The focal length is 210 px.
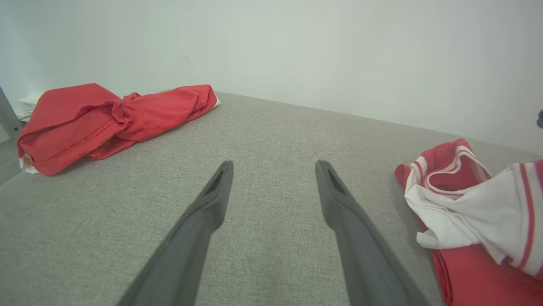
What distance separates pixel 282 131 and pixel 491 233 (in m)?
0.272

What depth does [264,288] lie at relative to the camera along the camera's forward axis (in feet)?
0.529

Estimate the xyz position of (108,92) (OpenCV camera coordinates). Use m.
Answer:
(-0.208, -0.088, 0.252)

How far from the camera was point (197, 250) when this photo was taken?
2.67 inches

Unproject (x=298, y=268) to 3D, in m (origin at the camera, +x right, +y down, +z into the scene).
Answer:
(0.024, 0.093, 0.174)

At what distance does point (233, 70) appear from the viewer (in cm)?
59.5

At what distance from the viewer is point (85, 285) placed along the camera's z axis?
14.9cm

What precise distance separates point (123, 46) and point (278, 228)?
717 millimetres

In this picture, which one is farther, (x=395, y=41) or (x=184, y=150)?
(x=395, y=41)

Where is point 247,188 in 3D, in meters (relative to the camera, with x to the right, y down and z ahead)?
(-0.026, 0.030, 0.229)

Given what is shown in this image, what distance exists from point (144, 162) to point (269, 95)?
45.4cm

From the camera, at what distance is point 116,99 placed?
9.77 inches

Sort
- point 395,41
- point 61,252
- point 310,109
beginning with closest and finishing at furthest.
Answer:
point 61,252
point 310,109
point 395,41

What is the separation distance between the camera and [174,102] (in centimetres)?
32.0

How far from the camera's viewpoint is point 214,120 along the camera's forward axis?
34.0cm

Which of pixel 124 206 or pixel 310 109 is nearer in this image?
pixel 124 206

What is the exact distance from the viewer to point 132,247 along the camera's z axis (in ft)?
0.561

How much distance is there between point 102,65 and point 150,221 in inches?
27.48

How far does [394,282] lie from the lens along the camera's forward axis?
0.053 meters

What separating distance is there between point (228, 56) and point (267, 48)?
0.374 feet

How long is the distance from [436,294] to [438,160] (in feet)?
0.446

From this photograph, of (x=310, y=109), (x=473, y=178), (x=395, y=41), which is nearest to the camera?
(x=473, y=178)

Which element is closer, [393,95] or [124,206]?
[124,206]
